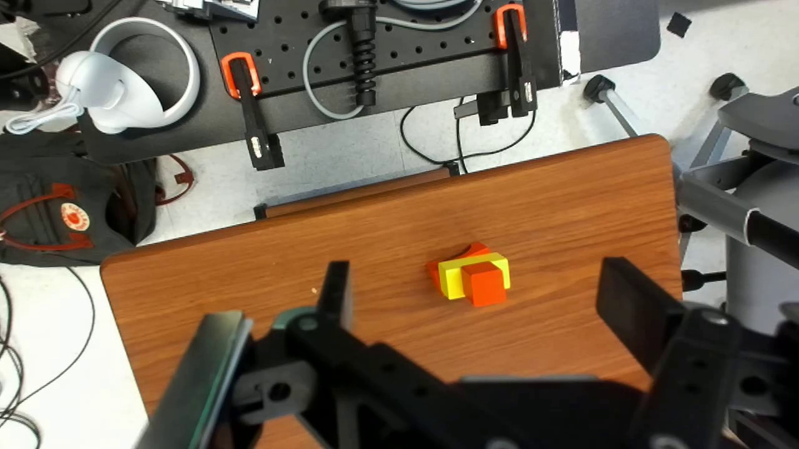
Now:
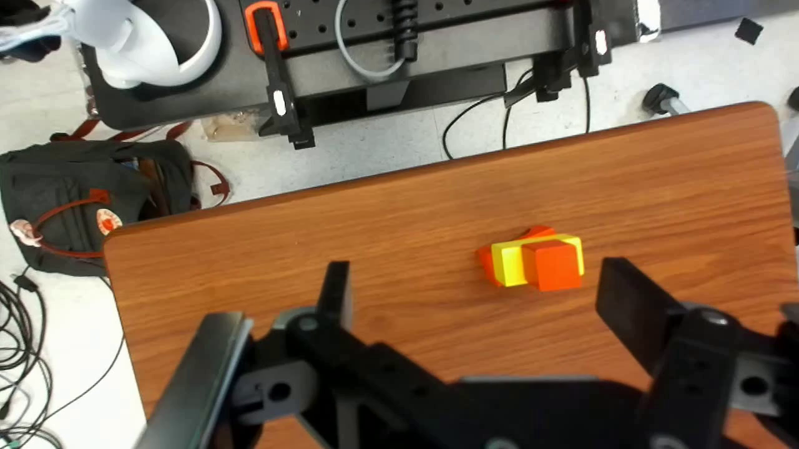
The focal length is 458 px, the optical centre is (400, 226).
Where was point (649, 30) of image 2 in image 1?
[571, 75]
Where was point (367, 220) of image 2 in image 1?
[335, 242]
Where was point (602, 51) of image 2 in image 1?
[529, 99]
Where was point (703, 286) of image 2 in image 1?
hidden
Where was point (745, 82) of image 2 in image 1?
[674, 73]
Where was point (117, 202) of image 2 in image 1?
[82, 197]
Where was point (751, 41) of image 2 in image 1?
[681, 34]
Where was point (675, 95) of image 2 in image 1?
[612, 86]
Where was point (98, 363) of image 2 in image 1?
[69, 348]
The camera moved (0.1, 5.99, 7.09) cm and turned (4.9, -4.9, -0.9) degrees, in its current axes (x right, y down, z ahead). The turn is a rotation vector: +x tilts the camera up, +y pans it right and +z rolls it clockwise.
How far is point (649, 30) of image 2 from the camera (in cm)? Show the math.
Same point in image 1: (571, 75)
Lens distortion: small
Without the rotation = (571, 75) rotated by (-4.9, 4.9, 0.9) degrees = (615, 116)
Disparity in y = 116 − 30 = 86 px
Pixels from centre = 116 − 226 = -110 px
Depth = (focal length × move down − pixels from centre × move ahead) ÷ disparity = (458 × 5.99 − (-110) × 7.09) ÷ 86 = (2743.42 − (-779.9)) ÷ 86 = 3523.32 ÷ 86 = 41.0 cm
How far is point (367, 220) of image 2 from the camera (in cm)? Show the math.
Same point in image 1: (335, 242)
Lens distortion: small
Without the rotation = (335, 242) rotated by (-4.9, 4.9, 0.9) degrees = (374, 280)
Disparity in y = 280 − 220 = 60 px
Pixels from centre = 280 − 226 = 54 px
Depth = (focal length × move down − pixels from centre × move ahead) ÷ disparity = (458 × 5.99 − 54 × 7.09) ÷ 60 = (2743.42 − 382.86) ÷ 60 = 2360.56 ÷ 60 = 39.3 cm
